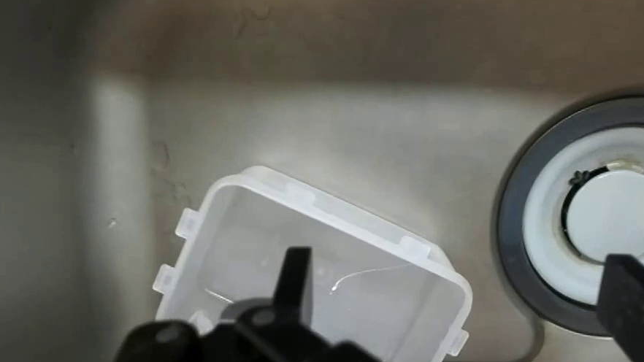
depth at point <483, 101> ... 363 mm
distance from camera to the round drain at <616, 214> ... 396 mm
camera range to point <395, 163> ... 380 mm
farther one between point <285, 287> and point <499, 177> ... Point <499, 177>
